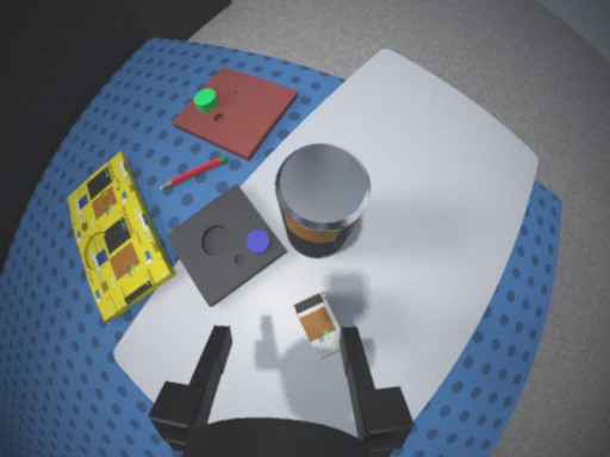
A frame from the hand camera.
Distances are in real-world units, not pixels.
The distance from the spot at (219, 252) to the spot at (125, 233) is 12.6 cm.
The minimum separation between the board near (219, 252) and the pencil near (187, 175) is 4.0 cm.
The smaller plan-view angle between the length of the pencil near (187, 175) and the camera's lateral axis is 23 degrees.
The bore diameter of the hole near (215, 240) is 3.4 cm.
